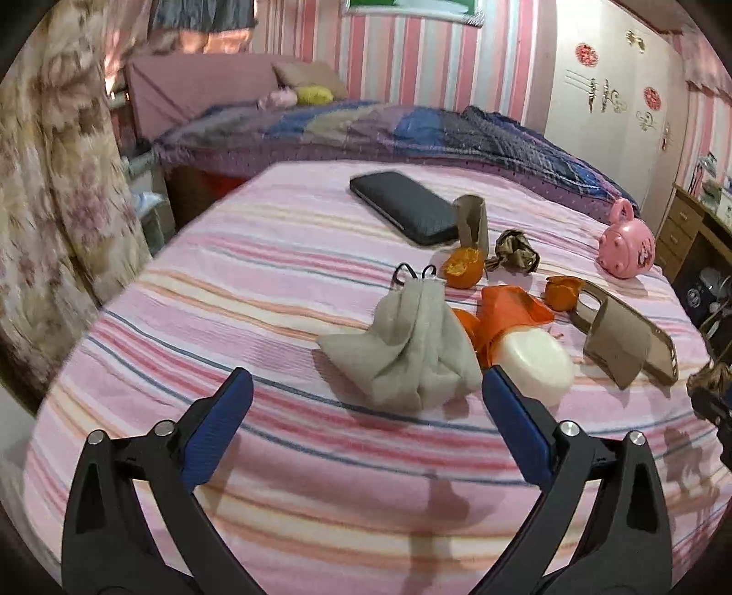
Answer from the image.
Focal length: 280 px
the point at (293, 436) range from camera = 12.7 centimetres.
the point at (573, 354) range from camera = 17.1 centimetres.
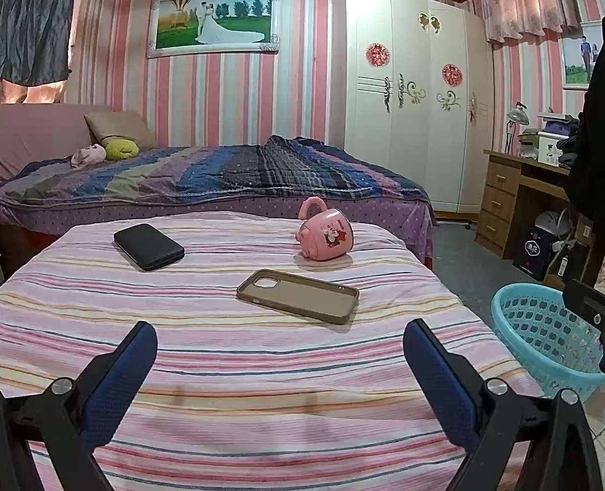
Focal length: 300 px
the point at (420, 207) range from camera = 110.0 centimetres.
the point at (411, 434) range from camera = 19.8 centimetres.
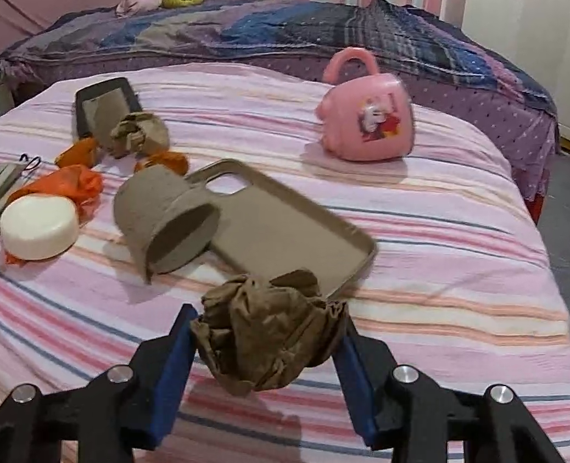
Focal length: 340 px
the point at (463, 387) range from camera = 14.0 centimetres.
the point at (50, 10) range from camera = 118.0 centimetres.
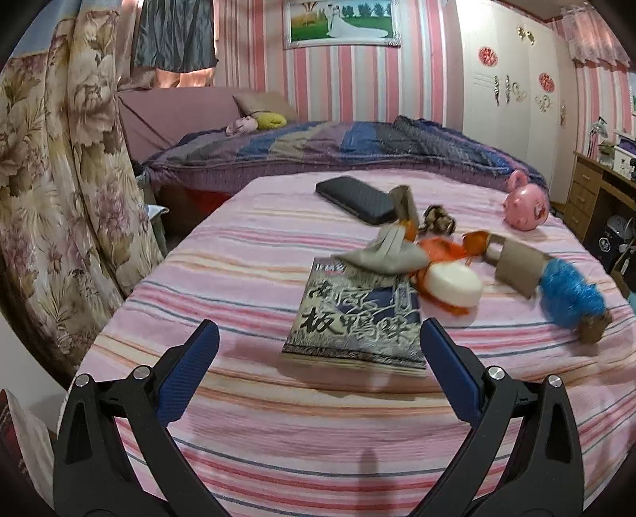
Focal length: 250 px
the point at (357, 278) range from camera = 21.3 centimetres.
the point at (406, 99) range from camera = 224.1 centimetres.
